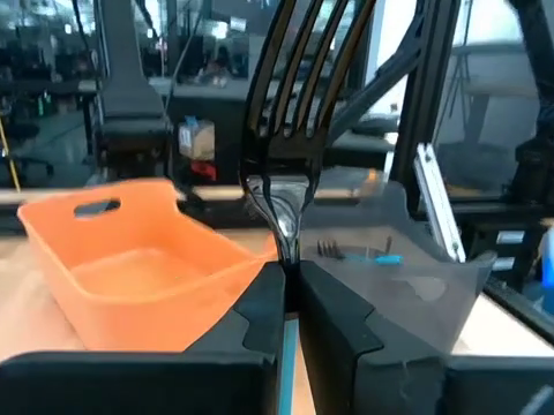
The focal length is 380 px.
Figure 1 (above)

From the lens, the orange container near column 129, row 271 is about 35.6 cm away.
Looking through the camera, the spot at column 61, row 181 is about 311.3 cm away.
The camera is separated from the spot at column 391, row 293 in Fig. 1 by 25.8 cm.
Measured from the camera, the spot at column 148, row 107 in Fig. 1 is 40.3 cm away.
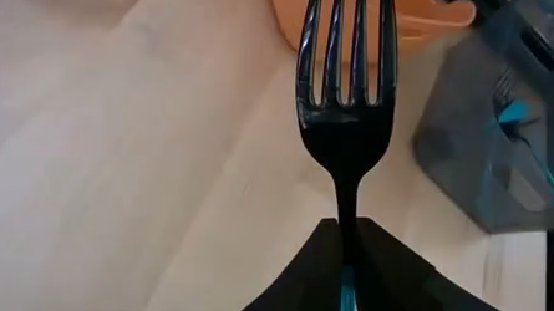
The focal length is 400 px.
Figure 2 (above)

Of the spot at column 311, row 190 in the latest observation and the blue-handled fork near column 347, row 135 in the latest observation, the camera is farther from the spot at column 311, row 190 in the latest observation.
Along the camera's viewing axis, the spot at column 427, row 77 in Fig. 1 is 46.4 cm out.
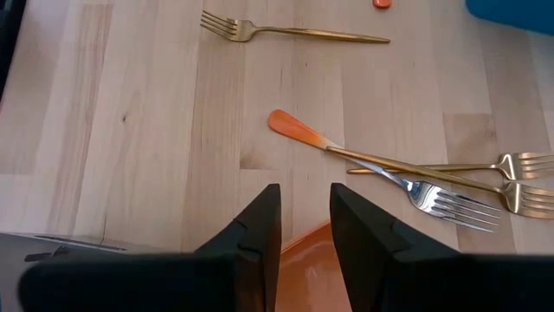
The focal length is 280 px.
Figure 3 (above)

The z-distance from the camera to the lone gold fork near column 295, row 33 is 28.4 cm.
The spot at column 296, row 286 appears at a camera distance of 23.0 cm.
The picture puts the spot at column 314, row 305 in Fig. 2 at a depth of 6.0 cm.
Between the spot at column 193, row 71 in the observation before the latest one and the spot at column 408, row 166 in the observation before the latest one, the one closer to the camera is the spot at column 193, row 71 in the observation before the latest one.
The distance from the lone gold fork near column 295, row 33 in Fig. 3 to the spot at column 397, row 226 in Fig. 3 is 25.4 cm.
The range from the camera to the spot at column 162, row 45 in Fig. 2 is 24.8 cm.
